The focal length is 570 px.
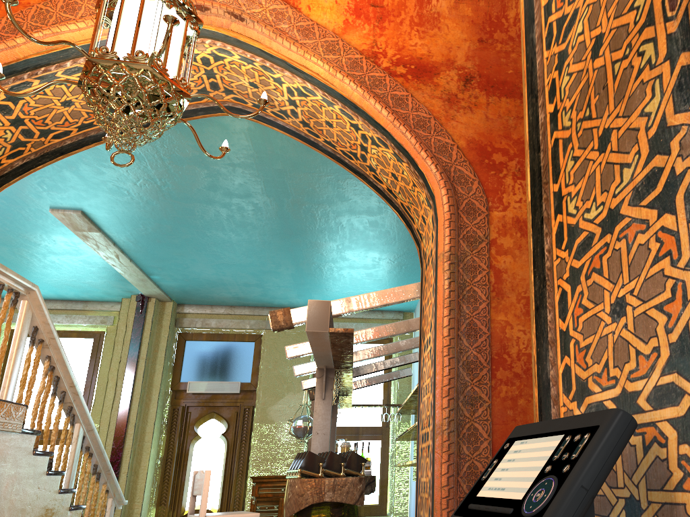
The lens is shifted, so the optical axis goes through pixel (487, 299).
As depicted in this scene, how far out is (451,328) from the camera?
376cm

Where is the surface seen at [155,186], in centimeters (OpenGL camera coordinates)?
(-373, 128, -650)

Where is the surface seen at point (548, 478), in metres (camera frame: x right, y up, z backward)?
(0.12, -0.32, -1.02)

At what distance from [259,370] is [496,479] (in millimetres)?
10669

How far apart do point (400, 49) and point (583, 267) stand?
3619mm

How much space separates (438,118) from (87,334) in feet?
31.3

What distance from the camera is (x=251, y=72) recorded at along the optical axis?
4.51 m

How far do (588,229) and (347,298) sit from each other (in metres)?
3.93

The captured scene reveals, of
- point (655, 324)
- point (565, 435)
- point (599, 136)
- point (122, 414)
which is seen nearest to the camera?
point (655, 324)

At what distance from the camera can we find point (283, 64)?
168 inches

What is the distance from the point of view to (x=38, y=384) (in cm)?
1016

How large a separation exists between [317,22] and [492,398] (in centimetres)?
305

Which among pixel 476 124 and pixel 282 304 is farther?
pixel 282 304

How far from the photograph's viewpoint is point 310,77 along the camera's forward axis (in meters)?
4.24

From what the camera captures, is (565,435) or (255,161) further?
(255,161)

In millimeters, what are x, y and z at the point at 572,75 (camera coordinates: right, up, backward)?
(225, 592, -1515)

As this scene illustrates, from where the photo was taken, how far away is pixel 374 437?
437 inches

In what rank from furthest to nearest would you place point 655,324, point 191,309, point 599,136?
point 191,309, point 599,136, point 655,324

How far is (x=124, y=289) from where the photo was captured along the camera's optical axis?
997 centimetres

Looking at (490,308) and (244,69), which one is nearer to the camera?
(490,308)

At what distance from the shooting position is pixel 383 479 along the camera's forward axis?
10899 mm

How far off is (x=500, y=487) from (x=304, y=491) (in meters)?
3.79

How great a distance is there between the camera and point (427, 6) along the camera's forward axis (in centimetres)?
435
